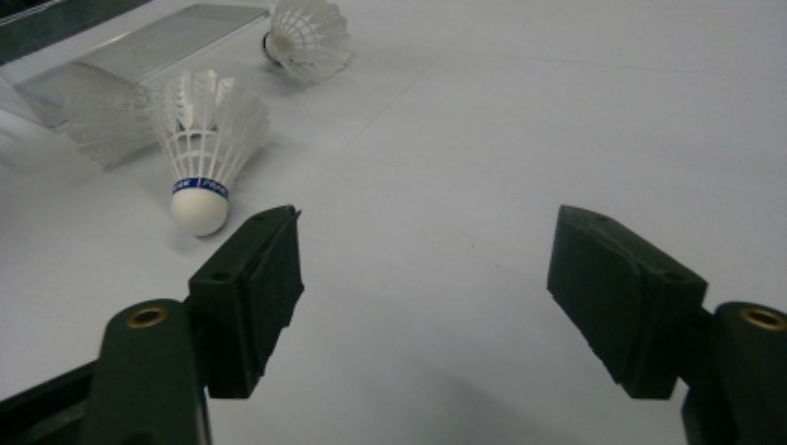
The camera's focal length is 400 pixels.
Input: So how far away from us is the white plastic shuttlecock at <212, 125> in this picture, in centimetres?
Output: Estimated at 20.4 centimetres.
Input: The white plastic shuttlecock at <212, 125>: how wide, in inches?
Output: The white plastic shuttlecock at <212, 125>: about 2.0 inches.
